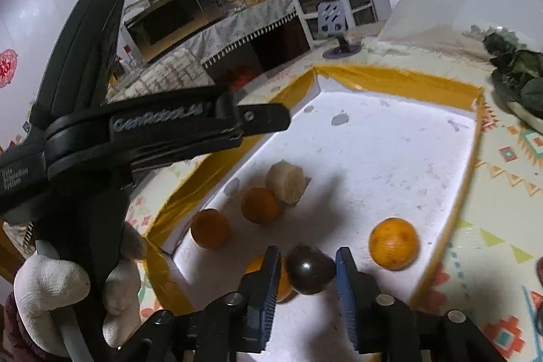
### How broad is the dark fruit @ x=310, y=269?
Around 0.024 m.

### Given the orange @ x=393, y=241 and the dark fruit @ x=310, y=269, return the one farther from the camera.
The orange.

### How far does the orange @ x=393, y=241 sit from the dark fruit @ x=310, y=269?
Around 0.057 m.

